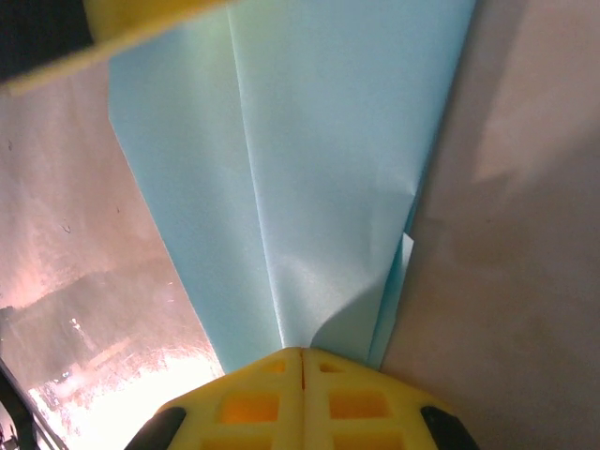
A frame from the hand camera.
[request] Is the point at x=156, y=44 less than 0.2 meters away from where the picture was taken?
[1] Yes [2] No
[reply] [1] Yes
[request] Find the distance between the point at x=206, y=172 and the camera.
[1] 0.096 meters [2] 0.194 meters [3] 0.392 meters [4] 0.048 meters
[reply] [1] 0.096 meters
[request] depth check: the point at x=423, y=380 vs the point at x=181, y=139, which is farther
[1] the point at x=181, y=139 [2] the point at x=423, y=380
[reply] [1] the point at x=181, y=139
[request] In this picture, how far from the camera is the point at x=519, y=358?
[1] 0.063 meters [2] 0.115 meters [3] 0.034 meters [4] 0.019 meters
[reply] [1] 0.063 meters
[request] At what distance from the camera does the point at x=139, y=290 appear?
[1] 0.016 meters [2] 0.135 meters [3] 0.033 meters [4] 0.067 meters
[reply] [2] 0.135 meters
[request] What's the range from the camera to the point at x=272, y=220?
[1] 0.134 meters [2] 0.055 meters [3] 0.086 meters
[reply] [3] 0.086 meters
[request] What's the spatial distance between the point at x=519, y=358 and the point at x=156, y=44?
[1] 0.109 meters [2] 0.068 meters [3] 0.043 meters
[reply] [1] 0.109 meters
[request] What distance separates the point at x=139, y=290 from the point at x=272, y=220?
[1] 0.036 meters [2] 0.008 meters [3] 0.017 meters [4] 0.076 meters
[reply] [4] 0.076 meters
